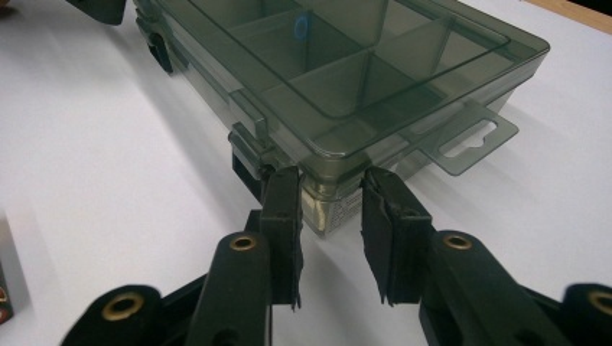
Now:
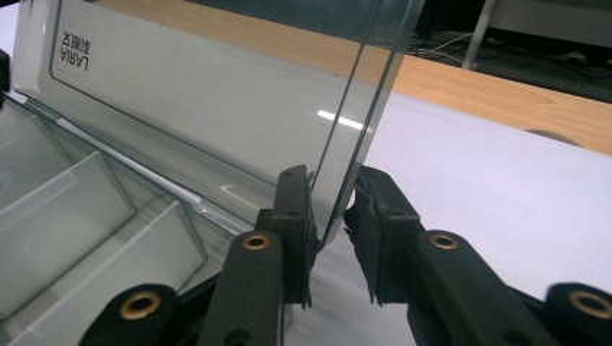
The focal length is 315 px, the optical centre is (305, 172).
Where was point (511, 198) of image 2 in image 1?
out of view
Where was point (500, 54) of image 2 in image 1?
out of view
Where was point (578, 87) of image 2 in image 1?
out of view
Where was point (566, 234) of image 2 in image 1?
out of view
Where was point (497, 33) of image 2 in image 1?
out of view
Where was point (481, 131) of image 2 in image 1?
out of view
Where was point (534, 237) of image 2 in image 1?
out of view
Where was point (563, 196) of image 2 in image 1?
out of view
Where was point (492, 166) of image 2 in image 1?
out of view
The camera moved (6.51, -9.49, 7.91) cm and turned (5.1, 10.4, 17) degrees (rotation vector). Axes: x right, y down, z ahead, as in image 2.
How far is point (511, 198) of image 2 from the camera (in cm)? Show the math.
Match in image 1: out of view, so can't triangulate
Depth by eye ~ 15.9 cm
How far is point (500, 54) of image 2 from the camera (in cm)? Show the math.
Match in image 1: out of view, so can't triangulate
Depth by eye ~ 159.9 cm
